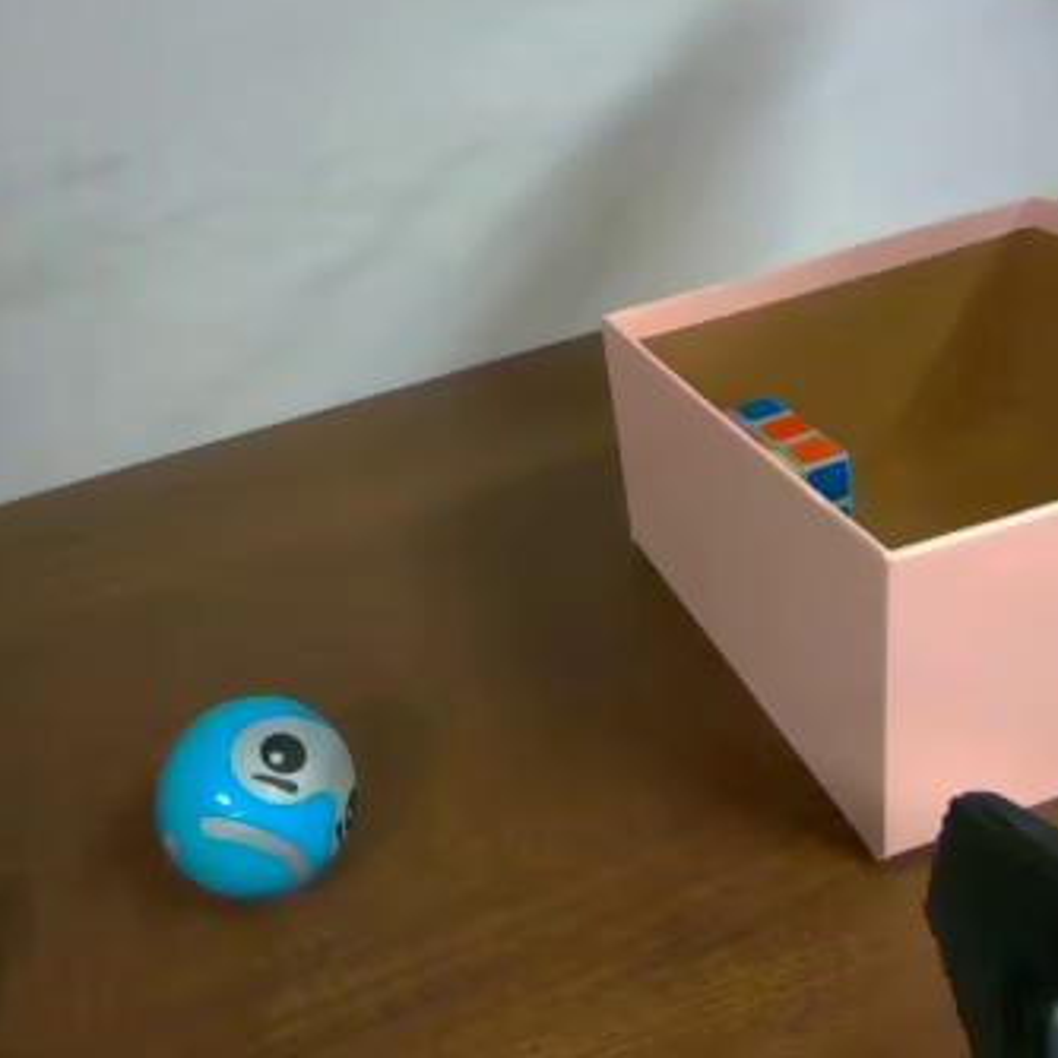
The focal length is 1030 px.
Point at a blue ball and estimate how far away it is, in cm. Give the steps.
Position in the image: (254, 803)
Opposite edges: (254, 698), (254, 898)
Span in the image = 898 - 698 = 200 px
Physical span ≈ 5.6 cm
Distance from the camera = focal length * physical span / span in the image = 1030 * 5.6 / 200 = 28.8 cm
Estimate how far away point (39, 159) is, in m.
0.531
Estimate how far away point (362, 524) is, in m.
0.501
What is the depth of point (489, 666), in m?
0.392
